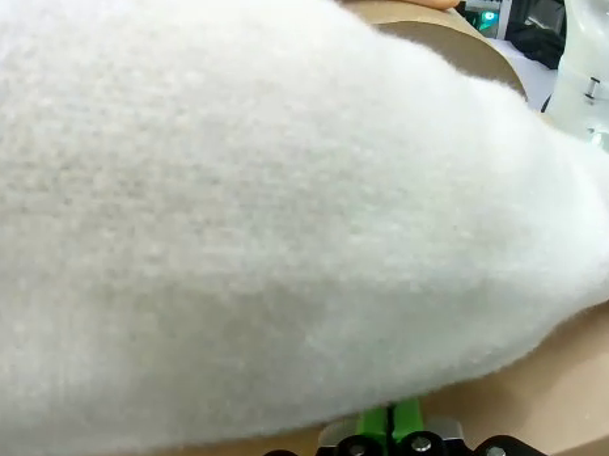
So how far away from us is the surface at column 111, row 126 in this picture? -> 2.4 inches
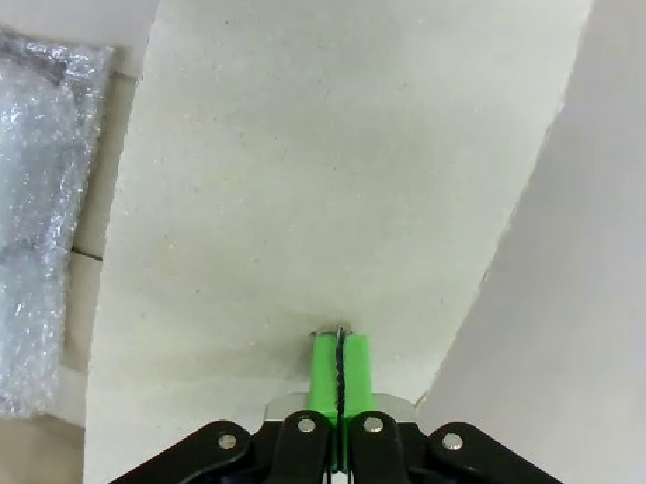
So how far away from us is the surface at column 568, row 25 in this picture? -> 4.1 inches
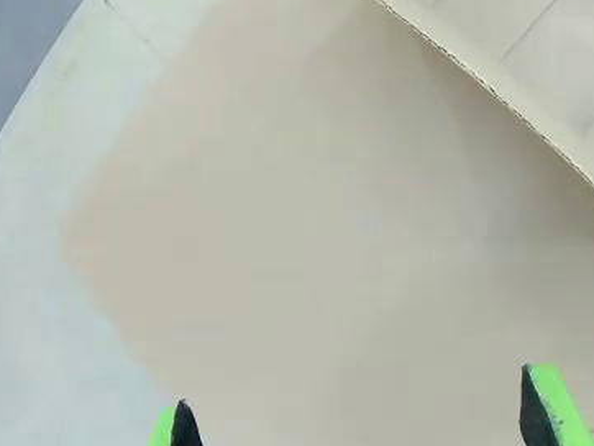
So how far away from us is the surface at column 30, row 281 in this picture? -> 75.1 inches
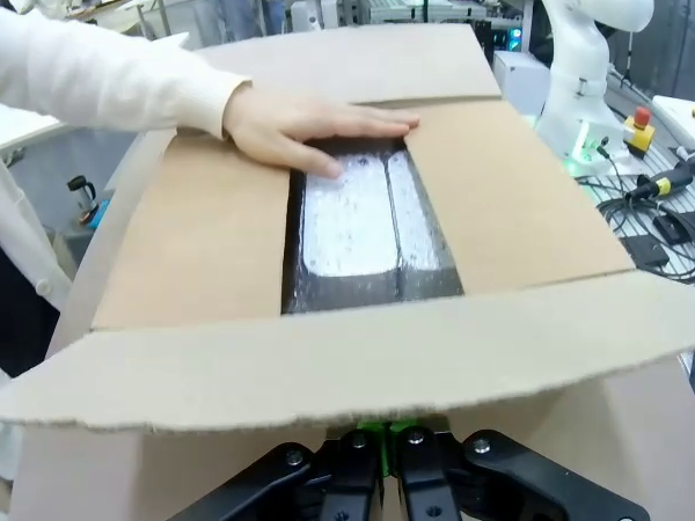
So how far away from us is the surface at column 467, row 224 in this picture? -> 10.5 inches
